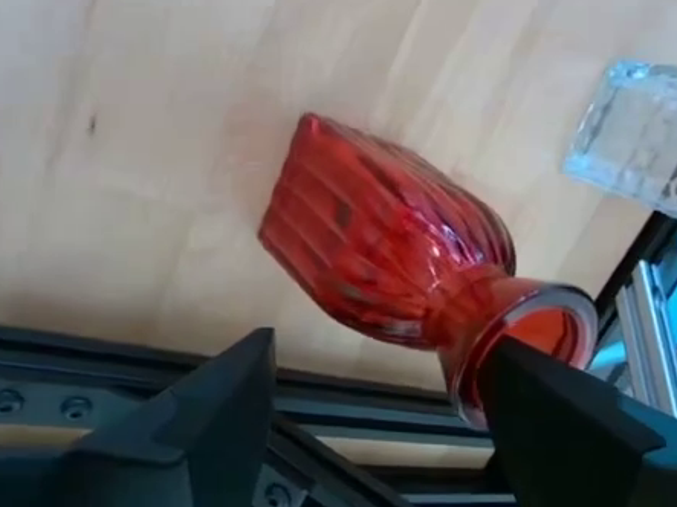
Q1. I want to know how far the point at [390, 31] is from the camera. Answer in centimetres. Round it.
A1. roughly 17 centimetres

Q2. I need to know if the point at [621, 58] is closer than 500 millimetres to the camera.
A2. yes

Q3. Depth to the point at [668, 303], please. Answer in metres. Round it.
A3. roughly 0.28 metres

